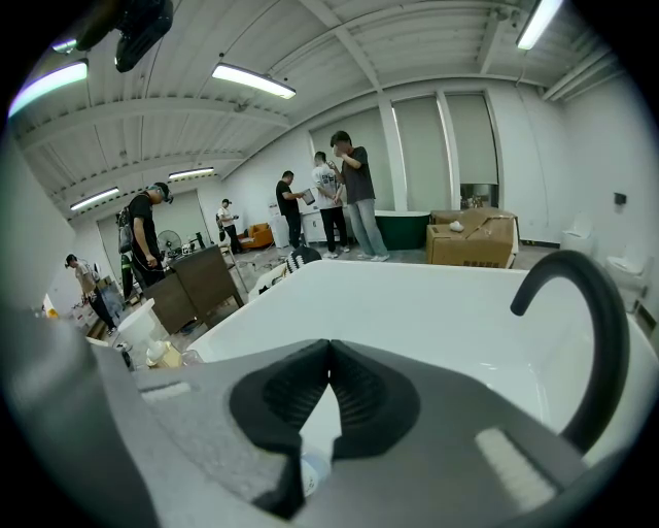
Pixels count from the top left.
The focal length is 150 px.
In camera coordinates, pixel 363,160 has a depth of 5 ft.
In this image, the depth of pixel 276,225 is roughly 13 ft.
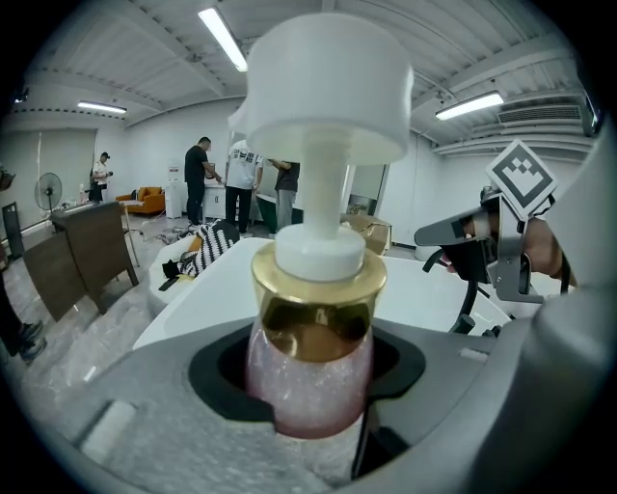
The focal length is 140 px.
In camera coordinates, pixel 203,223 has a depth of 9 ft.
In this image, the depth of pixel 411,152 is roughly 9 ft.
